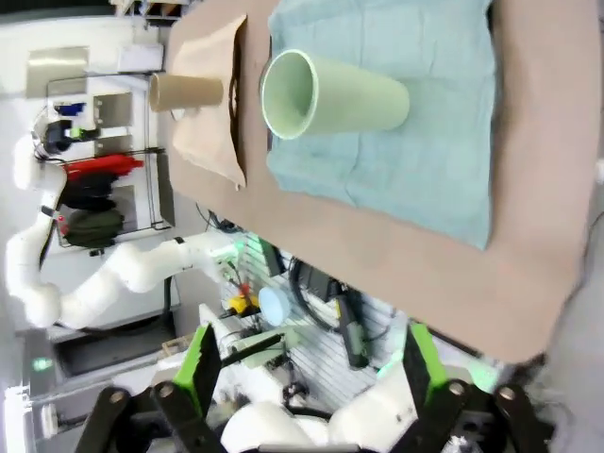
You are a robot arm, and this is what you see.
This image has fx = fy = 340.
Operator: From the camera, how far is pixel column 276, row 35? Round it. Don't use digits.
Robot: Fifty-two centimetres
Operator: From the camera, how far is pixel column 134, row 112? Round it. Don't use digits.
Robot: Three hundred seventy-one centimetres
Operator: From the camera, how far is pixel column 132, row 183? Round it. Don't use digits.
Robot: Four hundred centimetres
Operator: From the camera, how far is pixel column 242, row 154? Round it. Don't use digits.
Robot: Seventy-two centimetres
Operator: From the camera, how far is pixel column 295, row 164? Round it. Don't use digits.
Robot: Fifty-five centimetres
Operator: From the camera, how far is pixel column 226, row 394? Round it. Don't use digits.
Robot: One hundred thirty-nine centimetres
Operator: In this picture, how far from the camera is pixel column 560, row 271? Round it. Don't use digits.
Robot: Twenty-eight centimetres
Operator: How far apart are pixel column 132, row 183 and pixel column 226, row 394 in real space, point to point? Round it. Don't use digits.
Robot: Three hundred fifty centimetres
